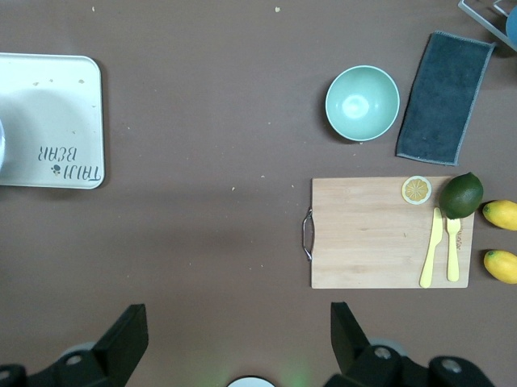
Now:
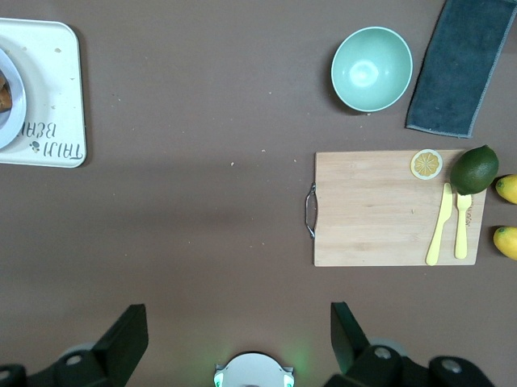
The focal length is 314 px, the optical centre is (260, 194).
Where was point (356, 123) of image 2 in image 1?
[350, 151]
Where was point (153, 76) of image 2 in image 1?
[160, 107]
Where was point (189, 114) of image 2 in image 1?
[193, 142]
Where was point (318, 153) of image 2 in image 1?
[314, 179]
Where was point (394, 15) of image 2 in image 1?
[382, 55]
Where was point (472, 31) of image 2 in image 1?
[452, 70]
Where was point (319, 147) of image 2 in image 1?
[315, 174]
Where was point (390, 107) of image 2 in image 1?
[381, 137]
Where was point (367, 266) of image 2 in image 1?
[362, 288]
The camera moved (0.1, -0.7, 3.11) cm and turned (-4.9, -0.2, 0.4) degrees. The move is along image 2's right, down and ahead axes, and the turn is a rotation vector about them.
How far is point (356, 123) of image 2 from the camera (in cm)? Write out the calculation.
Match in image 1: (350, 151)
Lens distortion: small
Corrected for the turn = (350, 151) rotated by (4.9, 0.2, -0.4) degrees = (352, 123)
Disparity in x = 352 - 356 = -4 px, too small to triangulate
Depth ≈ 58.5 cm
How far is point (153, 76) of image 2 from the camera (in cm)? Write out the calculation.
Match in image 1: (160, 107)
Lens distortion: small
Corrected for the turn = (160, 107) rotated by (4.9, 0.2, -0.4) degrees = (158, 78)
Disparity in x = 158 - 153 = 5 px, too small to triangulate
Depth ≈ 58.1 cm
